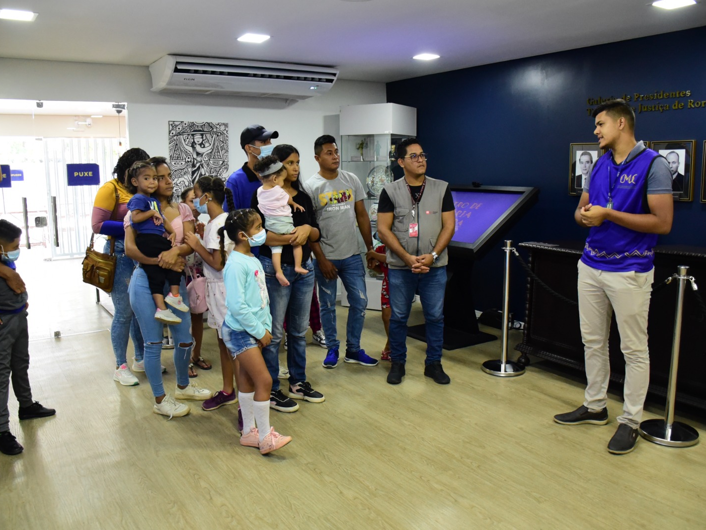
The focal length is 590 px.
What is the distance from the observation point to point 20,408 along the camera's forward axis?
3.59 metres

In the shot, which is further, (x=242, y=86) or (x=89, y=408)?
(x=242, y=86)

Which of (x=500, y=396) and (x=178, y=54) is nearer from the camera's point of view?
(x=500, y=396)

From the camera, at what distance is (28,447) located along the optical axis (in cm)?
324

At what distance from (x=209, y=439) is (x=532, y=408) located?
1985 millimetres

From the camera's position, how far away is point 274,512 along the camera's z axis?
8.53 ft

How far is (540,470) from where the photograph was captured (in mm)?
2944

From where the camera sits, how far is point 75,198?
9701 millimetres

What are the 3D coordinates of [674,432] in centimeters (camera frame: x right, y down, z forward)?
(179, 93, 328)

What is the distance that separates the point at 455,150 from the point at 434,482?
4.28 m

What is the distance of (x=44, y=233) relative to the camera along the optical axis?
11.2 meters

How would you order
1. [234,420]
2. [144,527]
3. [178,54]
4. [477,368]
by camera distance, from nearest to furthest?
[144,527], [234,420], [477,368], [178,54]

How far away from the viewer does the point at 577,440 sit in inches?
129

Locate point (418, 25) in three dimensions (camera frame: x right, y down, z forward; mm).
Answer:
(478, -1744, 4278)

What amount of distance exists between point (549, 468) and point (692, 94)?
10.2 ft

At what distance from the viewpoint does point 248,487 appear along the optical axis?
9.20 feet

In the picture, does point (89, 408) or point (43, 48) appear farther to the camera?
point (43, 48)

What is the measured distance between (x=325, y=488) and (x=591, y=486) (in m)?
1.27

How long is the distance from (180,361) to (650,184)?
288 cm

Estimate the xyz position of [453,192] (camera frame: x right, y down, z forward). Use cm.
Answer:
(100, -72, 588)

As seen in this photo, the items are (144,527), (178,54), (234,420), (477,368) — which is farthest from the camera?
(178,54)

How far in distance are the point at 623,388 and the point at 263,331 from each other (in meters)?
2.30

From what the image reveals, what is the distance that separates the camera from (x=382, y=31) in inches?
175
